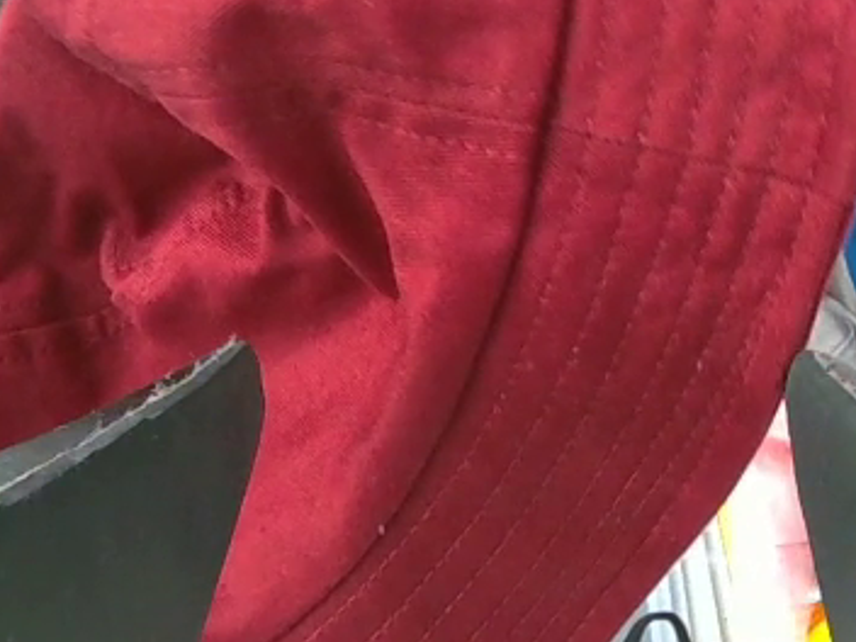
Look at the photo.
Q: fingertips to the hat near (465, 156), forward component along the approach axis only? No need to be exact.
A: 3 centimetres
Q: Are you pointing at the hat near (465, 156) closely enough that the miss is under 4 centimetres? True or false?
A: true
